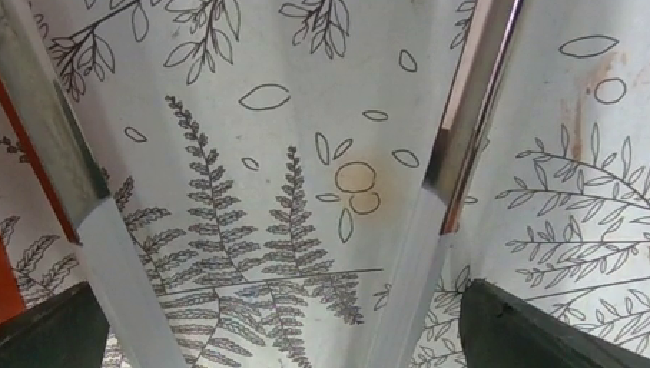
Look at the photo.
<question>What depth would a depth sensor at the camera report for the spot at (340,214)?</question>
<answer>roughly 144 millimeters</answer>
<question>Is the spot at (513,22) less than 60 millimeters away from where the picture was taken? (yes/no)</question>
<answer>no</answer>
<question>What's the camera depth reading for the spot at (332,169)?</question>
<answer>roughly 139 millimeters</answer>
<question>How much distance separates the camera from the spot at (563,128)?</question>
<answer>roughly 138 millimeters</answer>
